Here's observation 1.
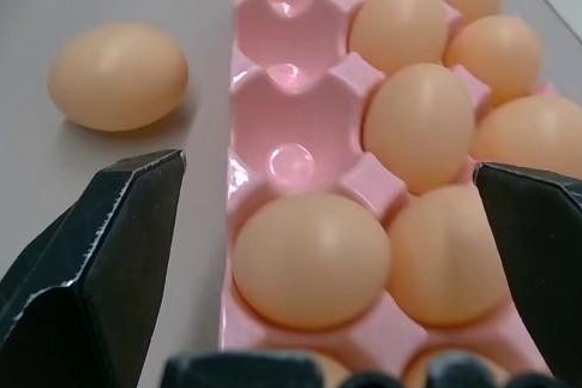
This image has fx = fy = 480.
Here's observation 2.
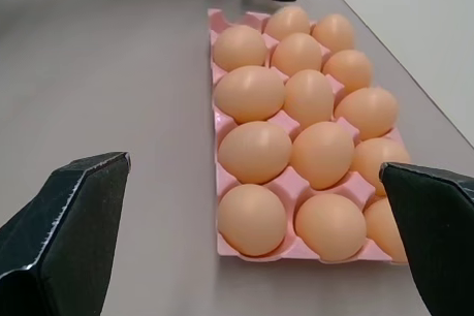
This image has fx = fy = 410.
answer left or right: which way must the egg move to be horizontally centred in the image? left
